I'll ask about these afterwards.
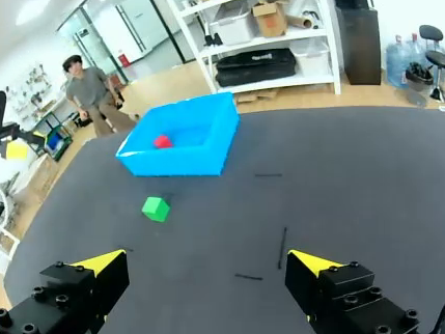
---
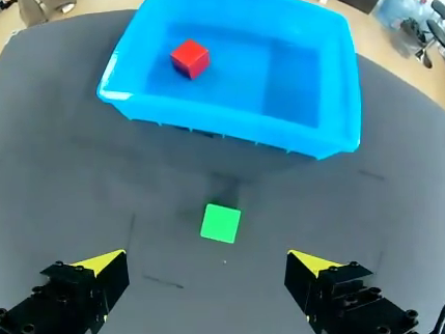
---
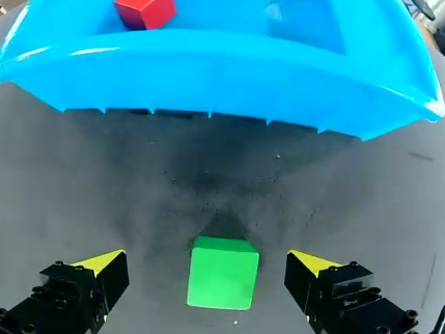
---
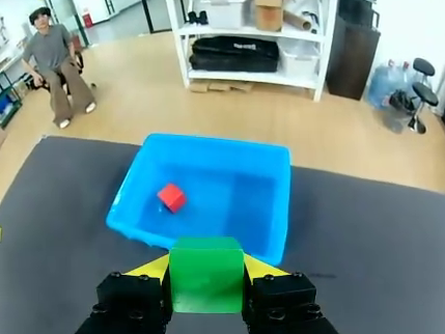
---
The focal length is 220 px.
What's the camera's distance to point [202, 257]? 0.09 m
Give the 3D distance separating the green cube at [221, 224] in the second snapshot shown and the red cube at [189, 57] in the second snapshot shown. 0.17 m
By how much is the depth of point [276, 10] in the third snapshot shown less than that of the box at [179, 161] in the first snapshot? 0.24 m
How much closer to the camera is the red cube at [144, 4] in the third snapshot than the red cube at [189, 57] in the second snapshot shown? 0.10 m
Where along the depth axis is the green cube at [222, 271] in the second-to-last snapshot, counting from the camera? 0.09 m
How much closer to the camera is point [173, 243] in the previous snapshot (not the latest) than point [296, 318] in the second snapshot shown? 0.08 m
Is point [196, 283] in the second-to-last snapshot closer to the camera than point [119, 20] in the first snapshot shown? yes
